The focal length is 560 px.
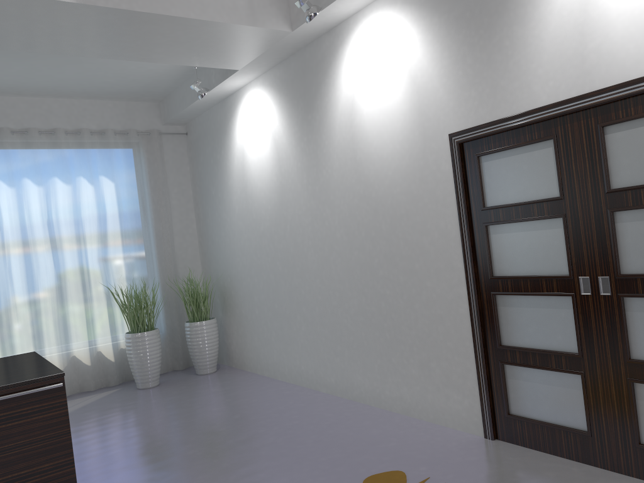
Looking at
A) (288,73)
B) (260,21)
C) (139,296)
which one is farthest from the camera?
(139,296)

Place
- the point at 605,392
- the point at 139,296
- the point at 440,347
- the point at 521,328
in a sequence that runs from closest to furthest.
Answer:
the point at 605,392 → the point at 521,328 → the point at 440,347 → the point at 139,296

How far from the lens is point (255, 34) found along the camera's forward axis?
15.1 ft

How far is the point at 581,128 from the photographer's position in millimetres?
3019

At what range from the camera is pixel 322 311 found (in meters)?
5.22

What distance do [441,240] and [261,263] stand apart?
267 cm

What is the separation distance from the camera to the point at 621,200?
2881mm

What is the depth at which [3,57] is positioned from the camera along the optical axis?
205 inches

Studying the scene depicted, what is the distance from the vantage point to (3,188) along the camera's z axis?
20.4 feet

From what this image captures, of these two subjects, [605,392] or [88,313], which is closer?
[605,392]

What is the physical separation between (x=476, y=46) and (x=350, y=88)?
4.22ft

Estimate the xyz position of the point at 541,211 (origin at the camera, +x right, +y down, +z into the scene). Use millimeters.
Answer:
(1284, -175, 3268)

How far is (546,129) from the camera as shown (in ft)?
10.5

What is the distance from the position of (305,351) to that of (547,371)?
2668 mm

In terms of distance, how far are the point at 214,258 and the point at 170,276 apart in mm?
626

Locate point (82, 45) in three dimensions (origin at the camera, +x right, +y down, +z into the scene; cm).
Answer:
(-189, -154, 440)

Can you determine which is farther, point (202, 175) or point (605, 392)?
point (202, 175)

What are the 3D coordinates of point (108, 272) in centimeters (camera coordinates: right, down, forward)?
(-260, 37, 679)

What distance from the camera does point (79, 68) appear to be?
5.73m

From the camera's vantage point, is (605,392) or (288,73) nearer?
(605,392)

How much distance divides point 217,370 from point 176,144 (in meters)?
3.02

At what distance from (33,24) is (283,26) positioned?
1860 mm

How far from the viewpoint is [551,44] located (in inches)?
122
